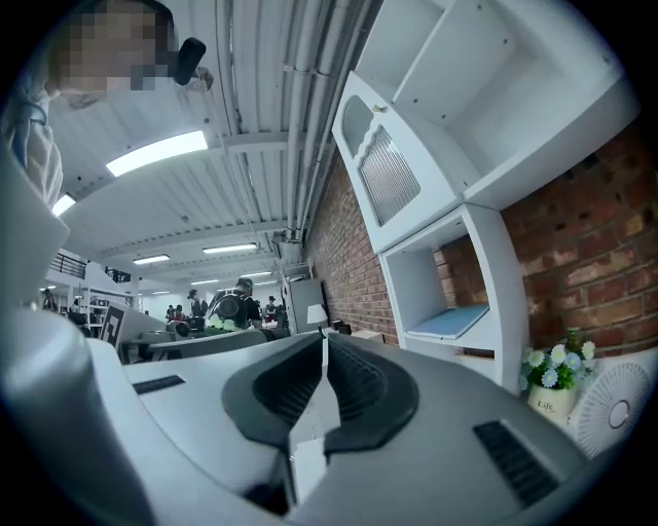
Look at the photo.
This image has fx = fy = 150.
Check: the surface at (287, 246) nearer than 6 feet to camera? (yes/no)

No

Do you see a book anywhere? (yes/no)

Yes

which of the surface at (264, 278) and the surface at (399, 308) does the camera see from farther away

The surface at (264, 278)

